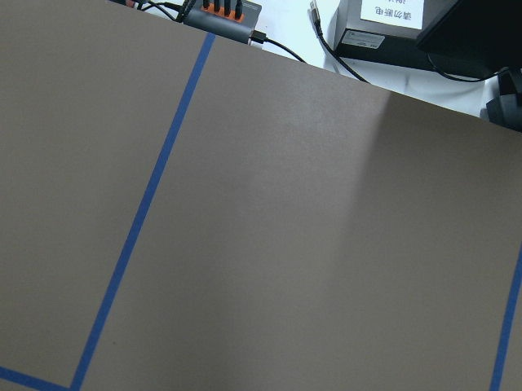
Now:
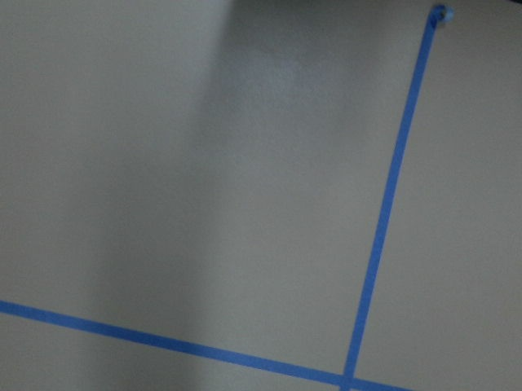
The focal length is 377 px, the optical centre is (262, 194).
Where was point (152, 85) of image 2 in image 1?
[300, 227]
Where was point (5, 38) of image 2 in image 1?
[178, 179]
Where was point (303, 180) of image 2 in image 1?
[429, 319]
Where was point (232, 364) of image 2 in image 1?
out of view
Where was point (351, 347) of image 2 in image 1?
out of view
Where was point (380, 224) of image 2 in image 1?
[497, 364]
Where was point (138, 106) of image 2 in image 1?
[287, 244]
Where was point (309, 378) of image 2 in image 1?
out of view
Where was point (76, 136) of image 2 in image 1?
[234, 269]
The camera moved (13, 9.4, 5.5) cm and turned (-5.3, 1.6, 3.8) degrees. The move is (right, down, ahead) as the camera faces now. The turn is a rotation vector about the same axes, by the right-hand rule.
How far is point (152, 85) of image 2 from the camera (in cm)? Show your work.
Same point in image 1: (300, 227)
Lens distortion: small
Corrected for the turn = (300, 227) rotated by (5.3, -1.6, -3.8) degrees = (290, 190)
Shift in x = 290 - 152 = 138 px
Pixels from centre = 290 - 262 = 28 px
Depth = (focal length * move right - pixels from centre * move ahead) / shift = (377 * 13 - 28 * 5.5) / 138 = (4901 - 154) / 138 = 4747 / 138 = 34.4 cm
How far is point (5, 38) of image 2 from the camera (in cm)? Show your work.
Same point in image 1: (178, 179)
Lens distortion: small
Corrected for the turn = (178, 179) rotated by (5.3, -1.6, -3.8) degrees = (164, 150)
Shift in x = 164 - 5 = 159 px
Pixels from centre = 164 - 262 = -98 px
Depth = (focal length * move right - pixels from centre * move ahead) / shift = (377 * 13 - (-98) * 5.5) / 159 = (4901 - (-539)) / 159 = 5440 / 159 = 34.2 cm
